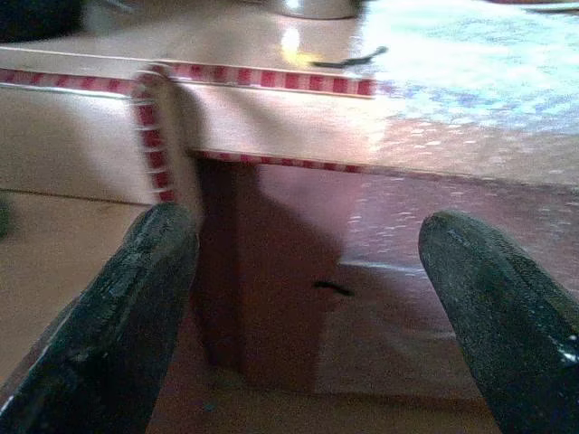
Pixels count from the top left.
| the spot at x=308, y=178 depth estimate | 0.406 m. |
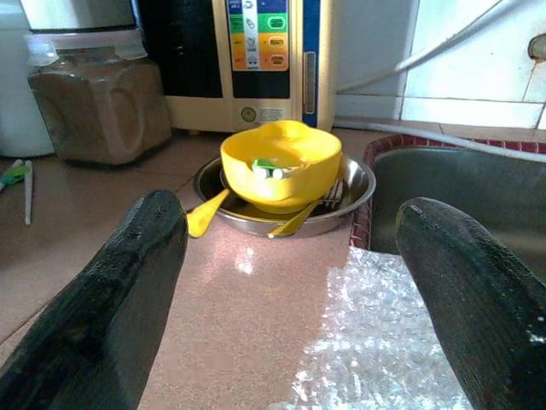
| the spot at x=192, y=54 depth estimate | 0.416 m. |
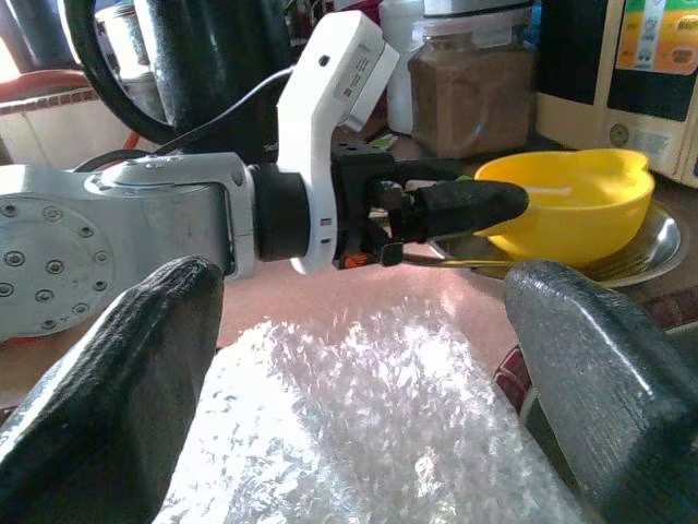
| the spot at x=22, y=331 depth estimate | 0.159 m. |
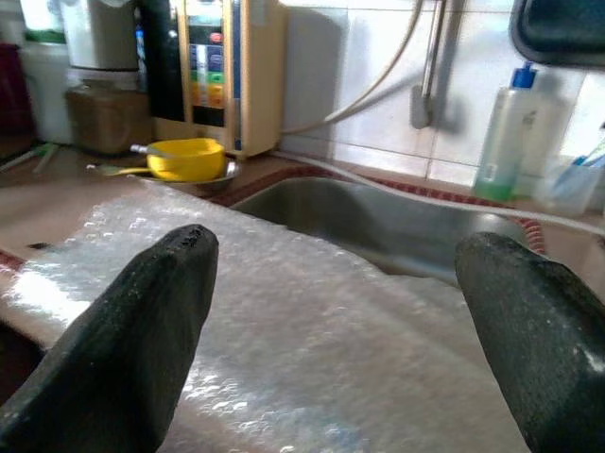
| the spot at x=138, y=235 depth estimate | 0.374 m. |
